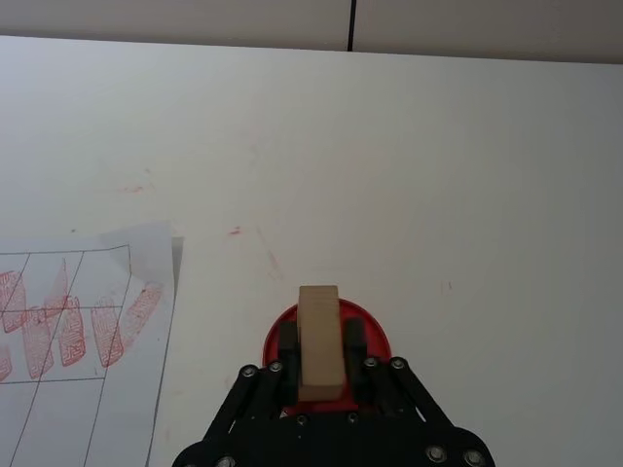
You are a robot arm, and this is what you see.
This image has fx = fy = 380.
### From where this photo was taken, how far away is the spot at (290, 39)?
Around 381 millimetres

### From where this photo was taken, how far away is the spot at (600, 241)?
Around 257 millimetres

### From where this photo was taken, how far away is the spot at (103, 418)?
Around 189 millimetres

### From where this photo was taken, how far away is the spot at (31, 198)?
Around 257 millimetres

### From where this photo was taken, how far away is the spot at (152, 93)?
Around 319 millimetres

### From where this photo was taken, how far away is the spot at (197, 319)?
Around 219 millimetres

